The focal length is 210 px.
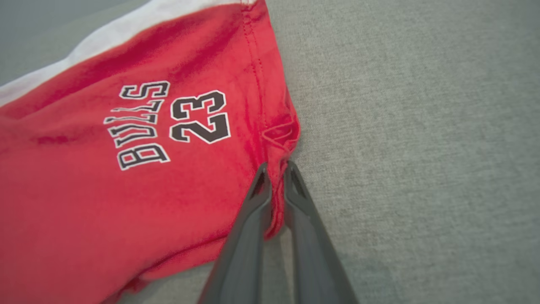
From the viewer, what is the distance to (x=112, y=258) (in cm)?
9.0

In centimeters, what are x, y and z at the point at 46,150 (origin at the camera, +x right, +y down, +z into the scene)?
(-12.1, 0.0, 10.8)

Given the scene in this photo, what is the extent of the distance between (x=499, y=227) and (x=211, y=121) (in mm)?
142

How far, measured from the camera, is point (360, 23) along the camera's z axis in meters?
0.146

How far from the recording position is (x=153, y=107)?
12.0cm

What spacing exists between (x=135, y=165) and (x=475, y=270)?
15.6 centimetres

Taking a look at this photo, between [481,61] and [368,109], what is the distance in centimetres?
7.8

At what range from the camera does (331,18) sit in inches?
6.05

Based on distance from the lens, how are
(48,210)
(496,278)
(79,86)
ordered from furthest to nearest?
1. (79,86)
2. (48,210)
3. (496,278)

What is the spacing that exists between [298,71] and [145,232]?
12.3 centimetres

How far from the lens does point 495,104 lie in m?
0.104

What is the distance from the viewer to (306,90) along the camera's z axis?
0.126 metres

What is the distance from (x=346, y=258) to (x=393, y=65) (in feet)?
0.368

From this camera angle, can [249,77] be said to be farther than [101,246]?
Yes

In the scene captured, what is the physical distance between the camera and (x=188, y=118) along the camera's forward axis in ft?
0.383

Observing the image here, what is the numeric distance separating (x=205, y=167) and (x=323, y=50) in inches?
4.22

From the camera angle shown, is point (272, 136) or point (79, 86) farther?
point (79, 86)

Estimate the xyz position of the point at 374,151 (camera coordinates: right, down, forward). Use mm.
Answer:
(52, 0, 103)

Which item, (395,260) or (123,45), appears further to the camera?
(123,45)

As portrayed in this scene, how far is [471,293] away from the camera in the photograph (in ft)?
0.251

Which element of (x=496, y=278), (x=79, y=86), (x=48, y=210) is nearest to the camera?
(x=496, y=278)

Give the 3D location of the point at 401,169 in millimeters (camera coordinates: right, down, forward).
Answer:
(63, 9, 98)

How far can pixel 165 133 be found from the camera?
0.367 ft
